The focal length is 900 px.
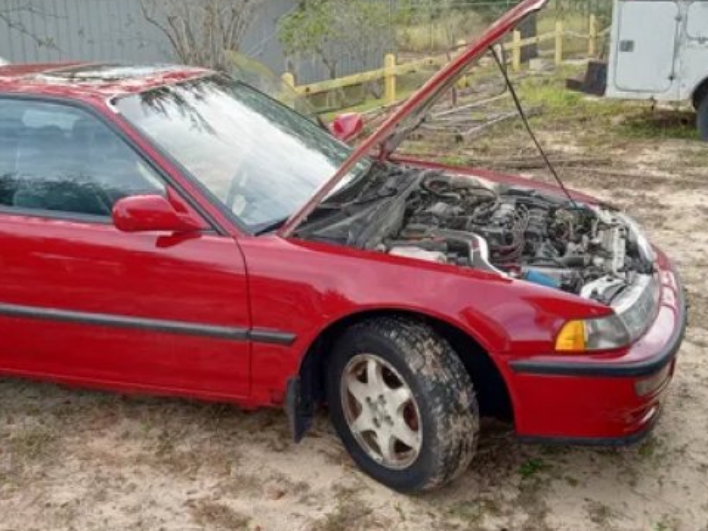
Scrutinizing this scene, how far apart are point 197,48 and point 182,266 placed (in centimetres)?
825

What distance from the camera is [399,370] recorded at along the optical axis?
10.5 feet

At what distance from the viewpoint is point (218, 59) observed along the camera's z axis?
36.2 ft

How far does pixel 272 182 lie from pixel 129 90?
0.73 meters

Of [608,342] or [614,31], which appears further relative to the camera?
[614,31]

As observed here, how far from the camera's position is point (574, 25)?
24351mm

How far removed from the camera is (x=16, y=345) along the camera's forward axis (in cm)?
375

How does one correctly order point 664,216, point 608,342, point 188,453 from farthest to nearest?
point 664,216 > point 188,453 > point 608,342

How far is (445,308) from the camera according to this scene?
311 cm

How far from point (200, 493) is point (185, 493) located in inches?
2.3

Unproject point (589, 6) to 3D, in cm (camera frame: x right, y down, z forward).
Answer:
(621, -685, 2408)

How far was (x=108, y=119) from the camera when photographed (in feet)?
11.6

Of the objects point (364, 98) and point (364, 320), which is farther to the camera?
point (364, 98)

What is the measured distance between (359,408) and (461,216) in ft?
3.24

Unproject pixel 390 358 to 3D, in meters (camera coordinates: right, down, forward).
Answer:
(0.13, 0.33, 3.22)

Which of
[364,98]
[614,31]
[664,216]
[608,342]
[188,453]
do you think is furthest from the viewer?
[364,98]

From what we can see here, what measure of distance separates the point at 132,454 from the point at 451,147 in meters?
6.95

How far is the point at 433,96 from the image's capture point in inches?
135

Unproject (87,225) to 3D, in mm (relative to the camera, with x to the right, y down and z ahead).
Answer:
(-1058, -158, 3526)

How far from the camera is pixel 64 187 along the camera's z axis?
363 centimetres

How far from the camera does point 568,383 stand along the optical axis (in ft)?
10.1

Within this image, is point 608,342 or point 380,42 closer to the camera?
point 608,342

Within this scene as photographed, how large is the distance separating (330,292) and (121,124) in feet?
3.61
